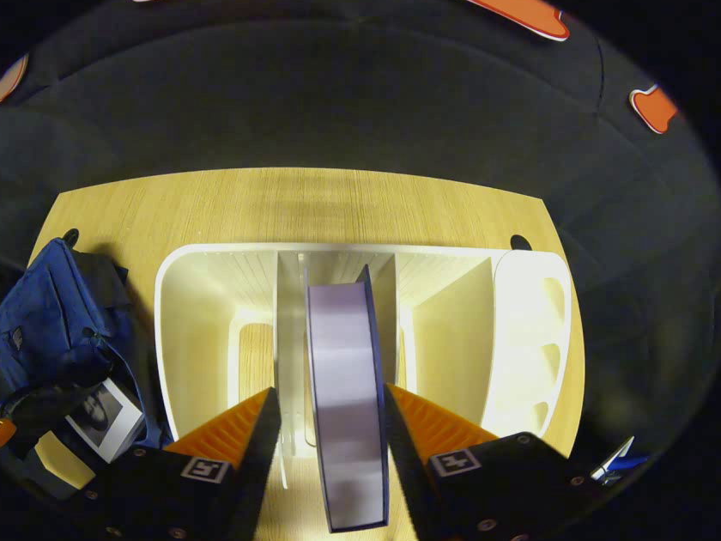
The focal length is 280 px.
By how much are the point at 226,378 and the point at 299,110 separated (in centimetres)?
35.9

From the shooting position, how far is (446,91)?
0.697 feet

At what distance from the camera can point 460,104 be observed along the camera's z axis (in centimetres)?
23.0

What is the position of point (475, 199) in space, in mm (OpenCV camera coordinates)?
(204, -139, 440)

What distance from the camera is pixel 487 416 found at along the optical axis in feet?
0.600

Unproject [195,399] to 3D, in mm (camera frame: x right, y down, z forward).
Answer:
(-140, 130, 184)

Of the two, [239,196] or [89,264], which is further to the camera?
[239,196]

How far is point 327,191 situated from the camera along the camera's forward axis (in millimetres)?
395

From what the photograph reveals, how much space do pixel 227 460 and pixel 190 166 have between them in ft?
1.421

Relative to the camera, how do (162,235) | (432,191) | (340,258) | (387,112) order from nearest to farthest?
(340,258) < (387,112) < (162,235) < (432,191)

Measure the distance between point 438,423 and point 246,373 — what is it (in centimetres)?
26.3

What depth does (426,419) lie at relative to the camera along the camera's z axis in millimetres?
104

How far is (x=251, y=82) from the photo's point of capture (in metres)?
0.192

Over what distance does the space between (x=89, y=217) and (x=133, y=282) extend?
20.6cm

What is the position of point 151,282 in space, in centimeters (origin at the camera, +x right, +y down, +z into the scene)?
(-29.0, 1.8, 30.5)

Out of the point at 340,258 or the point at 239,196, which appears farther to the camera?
the point at 239,196

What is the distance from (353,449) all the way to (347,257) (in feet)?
0.436

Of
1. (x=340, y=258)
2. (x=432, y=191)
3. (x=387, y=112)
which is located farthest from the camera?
(x=432, y=191)

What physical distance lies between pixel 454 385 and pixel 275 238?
29.7 cm

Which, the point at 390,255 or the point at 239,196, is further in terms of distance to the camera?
the point at 239,196

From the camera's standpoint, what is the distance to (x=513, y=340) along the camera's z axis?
0.648 feet

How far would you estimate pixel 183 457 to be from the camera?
5.6 cm

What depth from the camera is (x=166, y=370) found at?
145 millimetres
